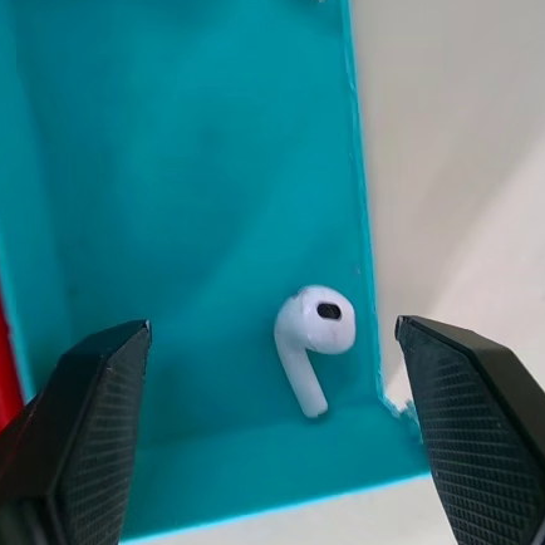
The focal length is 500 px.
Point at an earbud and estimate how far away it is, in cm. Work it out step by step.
Location: (314, 322)
Edges: (292, 387), (331, 289)
Size in pixels = √((331 − 292)² + (387 − 289)²) = 105 px
Physical size ≈ 2.8 cm
Depth = focal length × physical size ÷ size in pixels = 500 × 2.8 ÷ 105 = 13.3 cm
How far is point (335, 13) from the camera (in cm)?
12.9
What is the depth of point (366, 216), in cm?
14.1
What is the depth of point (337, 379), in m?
0.142
